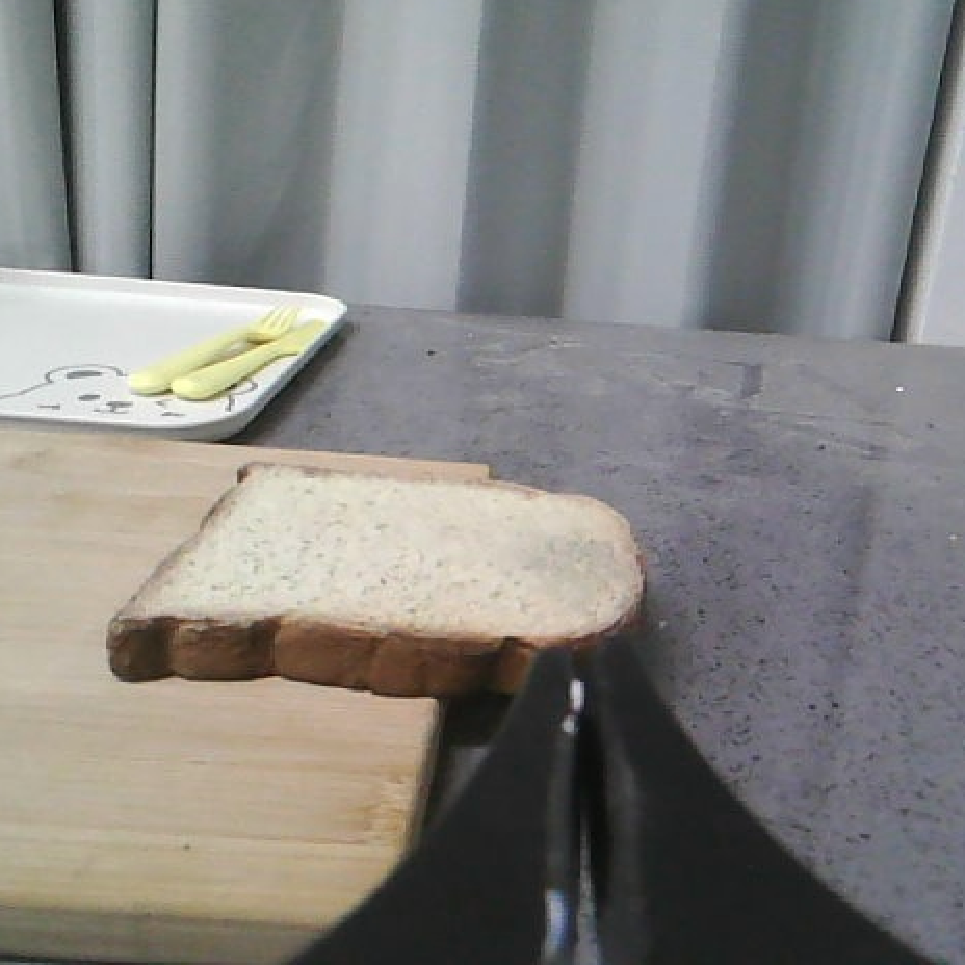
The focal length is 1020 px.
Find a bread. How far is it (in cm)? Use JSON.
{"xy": [383, 585], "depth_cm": 29.0}
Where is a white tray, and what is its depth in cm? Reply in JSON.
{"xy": [28, 346], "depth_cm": 57.2}
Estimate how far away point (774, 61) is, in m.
0.704
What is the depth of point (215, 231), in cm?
74.8
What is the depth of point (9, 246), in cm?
73.8
